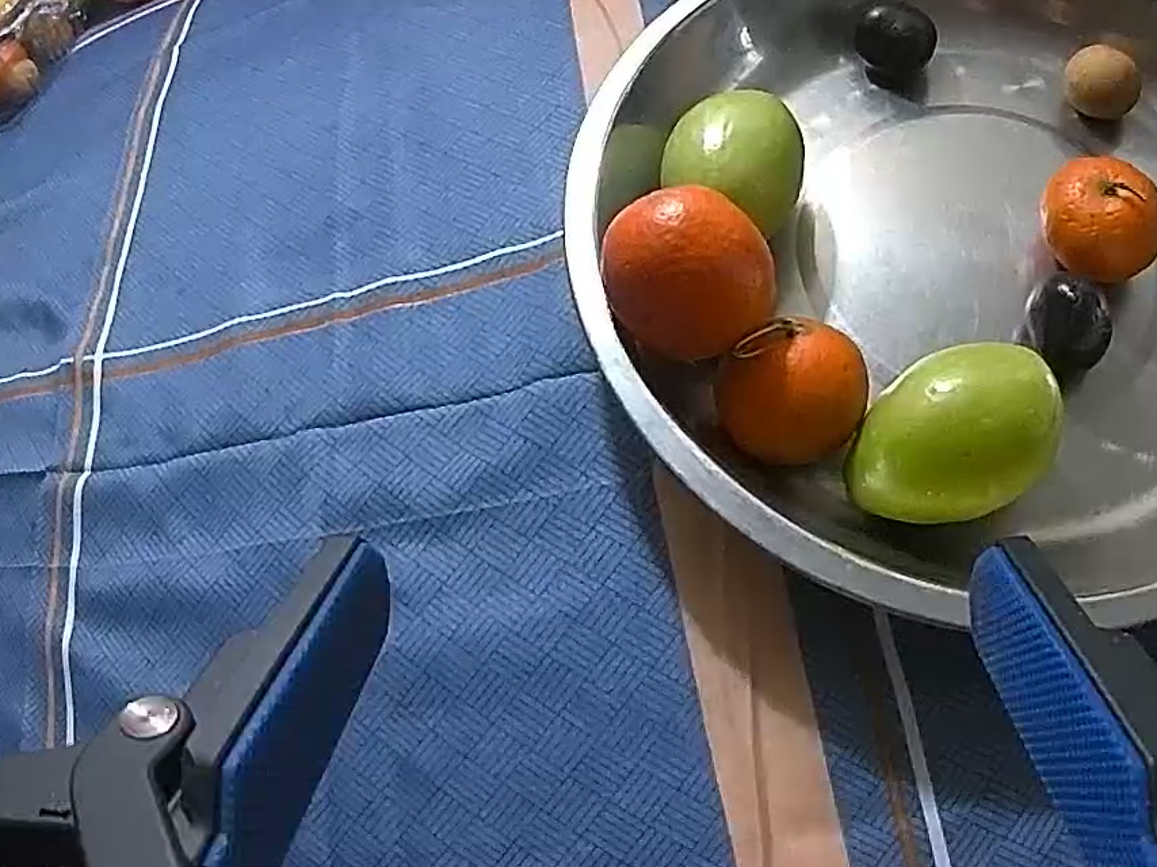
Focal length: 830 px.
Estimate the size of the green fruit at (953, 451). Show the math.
True size ≈ 3.9 cm
Edge pixels: (953, 347), (953, 520)
Apparent size = 520 - 347 = 173 px
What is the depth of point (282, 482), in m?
0.215
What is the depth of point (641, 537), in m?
0.198
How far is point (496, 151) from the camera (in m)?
0.265
